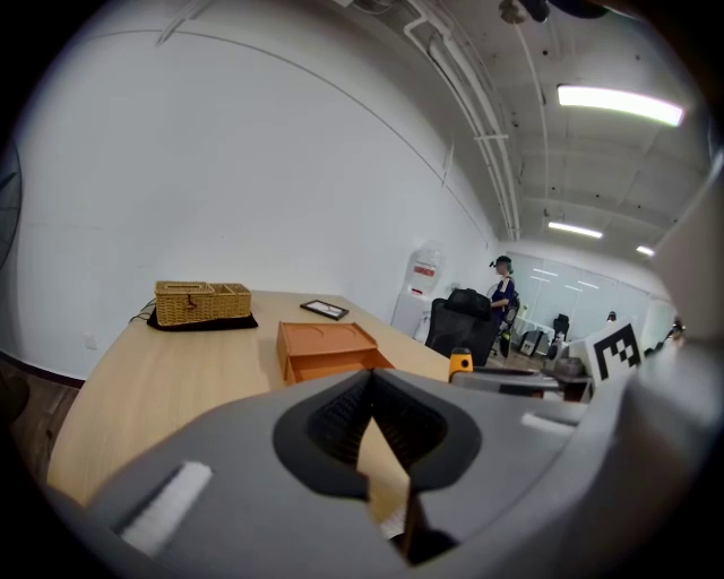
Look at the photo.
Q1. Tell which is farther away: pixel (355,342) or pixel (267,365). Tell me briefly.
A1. Pixel (355,342) sits farther back.

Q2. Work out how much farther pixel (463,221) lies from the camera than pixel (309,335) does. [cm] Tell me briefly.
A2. Pixel (463,221) sits 173.1 cm further back.

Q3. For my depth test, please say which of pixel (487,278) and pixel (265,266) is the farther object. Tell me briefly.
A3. Pixel (487,278), I'd say.

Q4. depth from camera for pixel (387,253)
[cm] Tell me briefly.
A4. Pixel (387,253) sits about 135.9 cm away.

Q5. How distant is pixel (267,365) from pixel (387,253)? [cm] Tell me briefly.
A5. Around 118.5 cm, point to point.

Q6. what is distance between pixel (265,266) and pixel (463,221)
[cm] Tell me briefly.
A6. About 249.5 cm, straight-line.

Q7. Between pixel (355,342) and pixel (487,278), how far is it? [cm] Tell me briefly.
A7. Around 477.5 cm, point to point.

